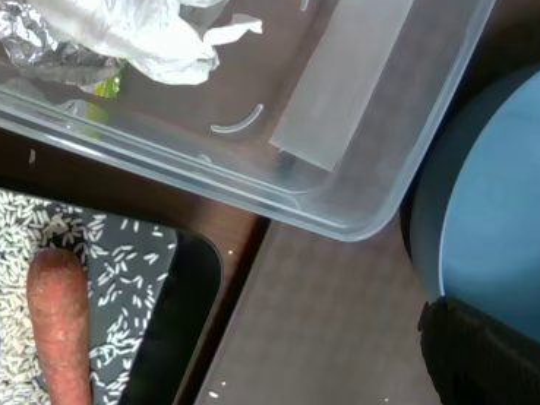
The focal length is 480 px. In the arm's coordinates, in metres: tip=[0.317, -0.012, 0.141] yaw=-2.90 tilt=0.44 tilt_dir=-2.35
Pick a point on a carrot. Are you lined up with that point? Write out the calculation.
Carrot: at (57, 281)
Spot straight below the gripper: (89, 158)
Gap right in the picture ~ -0.020 m
Gap up in the picture ~ -0.049 m
Picture right, in the arm's axes = (cos(yaw), sin(yaw)) = (cos(-2.90), sin(-2.90)) = (-0.971, -0.239)
Picture up, in the arm's axes = (-sin(yaw), cos(yaw)) = (0.239, -0.971)
Move = gap right * picture right + gap up * picture up = -0.020 * (-0.971, -0.239) + (-0.049) * (0.239, -0.971) = (0.008, 0.052) m
New position = tip + move = (0.317, -0.012) + (0.008, 0.052) = (0.325, 0.040) m
Length of the move = sqrt(0.008**2 + 0.052**2) = 0.053 m
Lined up (within 0.02 m)? 0.053 >= 0.02, so no
